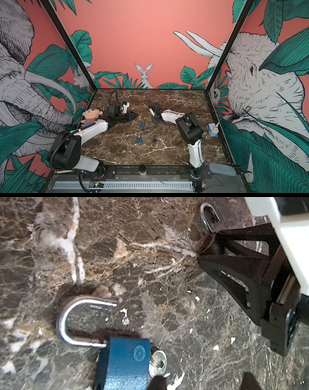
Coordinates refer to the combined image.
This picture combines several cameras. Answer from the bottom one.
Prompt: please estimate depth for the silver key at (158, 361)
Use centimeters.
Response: 23.2 centimeters.

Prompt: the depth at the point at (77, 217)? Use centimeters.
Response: 19.7 centimeters.

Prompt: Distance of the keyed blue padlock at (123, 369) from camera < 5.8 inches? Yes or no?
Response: No.

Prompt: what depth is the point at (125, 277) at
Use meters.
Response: 0.221 meters.

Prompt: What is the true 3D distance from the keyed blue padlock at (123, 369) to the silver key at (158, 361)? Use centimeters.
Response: 3.7 centimeters.

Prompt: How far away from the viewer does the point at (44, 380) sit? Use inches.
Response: 7.5 inches.

